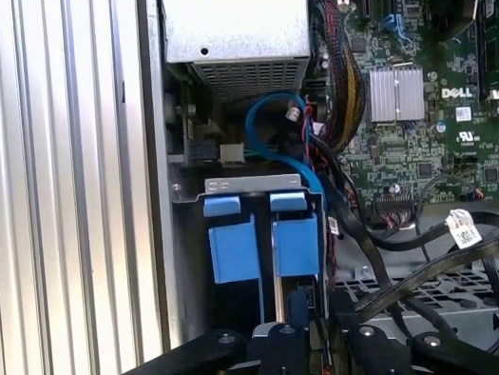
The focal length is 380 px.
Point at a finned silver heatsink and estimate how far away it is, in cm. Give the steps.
Position in the image: (397, 86)
Edges: (395, 66), (398, 121)
Span in the image = √((398 − 395)² + (121 − 66)²) = 55 px
Actual span ≈ 4.5 cm
Depth = focal length × actual span ÷ span in the image = 380 × 4.5 ÷ 55 = 31.1 cm
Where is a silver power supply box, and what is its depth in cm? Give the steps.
Position in the image: (235, 10)
Edges: (164, 32), (308, 23)
Span in the image = √((308 − 164)² + (32 − 23)²) = 144 px
Actual span ≈ 6.2 cm
Depth = focal length × actual span ÷ span in the image = 380 × 6.2 ÷ 144 = 16.4 cm
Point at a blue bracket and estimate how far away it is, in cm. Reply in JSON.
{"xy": [297, 236], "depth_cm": 17.4}
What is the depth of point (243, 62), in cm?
16.3
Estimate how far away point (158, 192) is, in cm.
16.0
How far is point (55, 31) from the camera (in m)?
0.313
